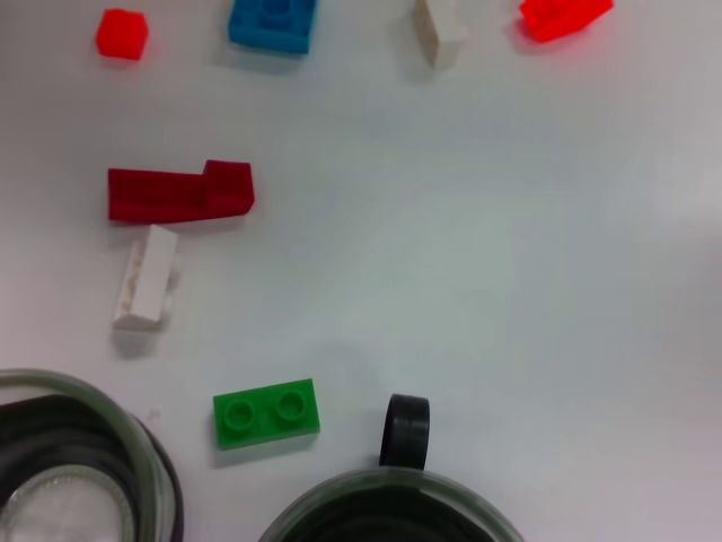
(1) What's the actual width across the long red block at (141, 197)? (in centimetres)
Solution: 1.7 cm
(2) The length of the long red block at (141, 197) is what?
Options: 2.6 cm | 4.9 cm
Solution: 4.9 cm
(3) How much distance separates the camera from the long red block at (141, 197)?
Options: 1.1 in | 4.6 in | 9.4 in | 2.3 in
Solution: 9.4 in
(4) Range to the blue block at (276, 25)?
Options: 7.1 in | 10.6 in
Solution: 10.6 in
